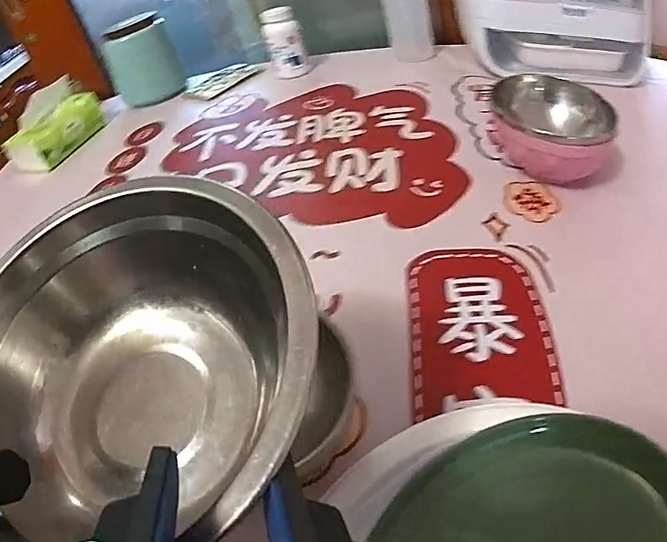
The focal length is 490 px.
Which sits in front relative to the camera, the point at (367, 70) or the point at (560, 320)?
The point at (560, 320)
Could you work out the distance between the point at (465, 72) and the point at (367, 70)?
5.3 inches
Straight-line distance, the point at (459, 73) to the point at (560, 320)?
16.1 inches
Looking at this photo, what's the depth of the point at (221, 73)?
27.5 inches
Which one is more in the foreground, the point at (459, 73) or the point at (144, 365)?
The point at (144, 365)
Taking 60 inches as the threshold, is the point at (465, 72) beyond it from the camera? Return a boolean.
False
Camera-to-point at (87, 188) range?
20.5 inches
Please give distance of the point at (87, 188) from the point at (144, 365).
16.8 inches
